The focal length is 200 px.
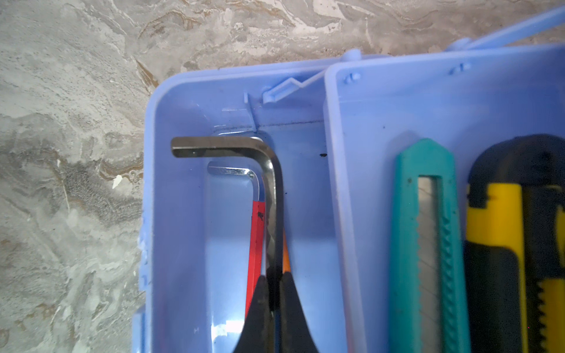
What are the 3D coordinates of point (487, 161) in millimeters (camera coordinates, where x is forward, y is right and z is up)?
(86, 96, 5)

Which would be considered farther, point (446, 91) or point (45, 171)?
point (45, 171)

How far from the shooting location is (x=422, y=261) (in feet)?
0.279

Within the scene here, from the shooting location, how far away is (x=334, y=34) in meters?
0.190

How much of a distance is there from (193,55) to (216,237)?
0.165 m

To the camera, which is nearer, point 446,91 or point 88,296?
point 446,91

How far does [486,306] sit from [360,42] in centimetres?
19.8

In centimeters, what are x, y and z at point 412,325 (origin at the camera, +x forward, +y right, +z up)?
(7.9, 5.8, -5.7)

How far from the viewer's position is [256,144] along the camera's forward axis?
0.080 meters

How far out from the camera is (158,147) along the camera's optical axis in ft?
0.366

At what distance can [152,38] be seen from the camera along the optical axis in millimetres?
199

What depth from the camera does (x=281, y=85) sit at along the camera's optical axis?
111mm

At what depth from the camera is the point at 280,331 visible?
0.066m

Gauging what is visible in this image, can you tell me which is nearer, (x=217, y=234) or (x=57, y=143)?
(x=217, y=234)

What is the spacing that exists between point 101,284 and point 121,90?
16.9 centimetres

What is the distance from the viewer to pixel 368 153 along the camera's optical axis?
98 millimetres

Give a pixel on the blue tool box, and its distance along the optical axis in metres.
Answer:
[177,214], 0.126 metres

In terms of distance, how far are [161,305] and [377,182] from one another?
125 millimetres
